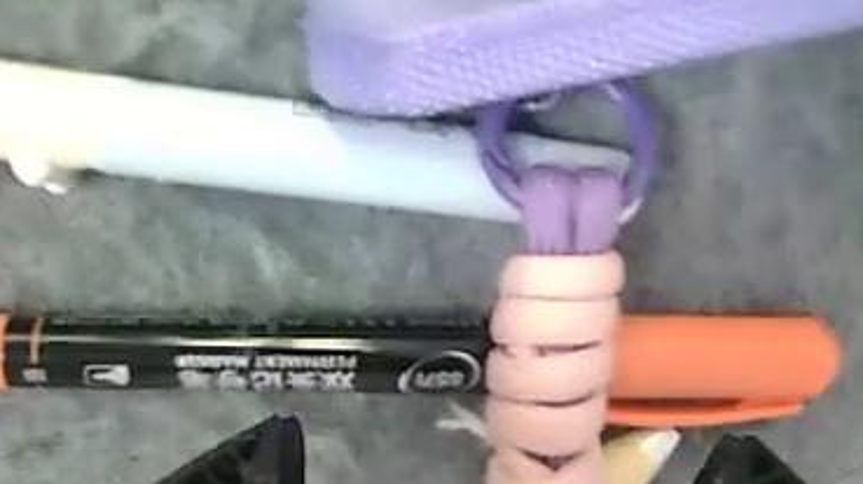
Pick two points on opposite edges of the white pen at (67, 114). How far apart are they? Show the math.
True size ≈ 1.5 cm
Edges: (57, 187), (73, 71)
Size in the image = √((73 - 57)² + (187 - 71)²) = 117 px
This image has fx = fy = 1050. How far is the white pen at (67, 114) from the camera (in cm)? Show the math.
Distance = focal length × true size / size in the image = 1050 × 1.5 / 117 = 13.5 cm
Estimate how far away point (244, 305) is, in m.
0.149
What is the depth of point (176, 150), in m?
0.132
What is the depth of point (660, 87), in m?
0.144
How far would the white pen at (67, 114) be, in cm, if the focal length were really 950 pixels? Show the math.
Distance = focal length × true size / size in the image = 950 × 1.5 / 117 = 12.2 cm
